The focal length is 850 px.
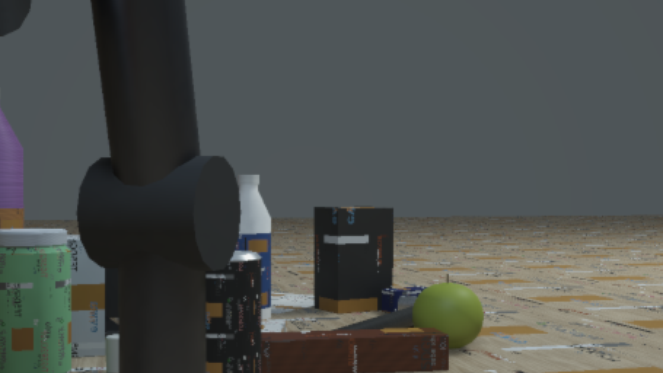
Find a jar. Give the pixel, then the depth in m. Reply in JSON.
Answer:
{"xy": [29, 306], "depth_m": 0.749}

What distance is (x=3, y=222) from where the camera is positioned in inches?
41.19

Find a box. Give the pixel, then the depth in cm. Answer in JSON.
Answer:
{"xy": [354, 351], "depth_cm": 80.9}

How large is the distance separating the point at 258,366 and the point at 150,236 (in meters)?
0.25

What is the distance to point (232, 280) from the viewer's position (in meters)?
0.71

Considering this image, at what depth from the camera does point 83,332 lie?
88.5 cm

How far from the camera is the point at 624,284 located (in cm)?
160.6

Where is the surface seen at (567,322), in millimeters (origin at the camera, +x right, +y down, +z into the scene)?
(316, 184, 1138)

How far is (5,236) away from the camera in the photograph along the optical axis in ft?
2.47

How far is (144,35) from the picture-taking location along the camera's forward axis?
499 millimetres

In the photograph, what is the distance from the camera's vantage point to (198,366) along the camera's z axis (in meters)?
0.54

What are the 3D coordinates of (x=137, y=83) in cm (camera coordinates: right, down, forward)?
(-11.6, -6.1, 50.5)

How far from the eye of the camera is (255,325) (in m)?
0.72
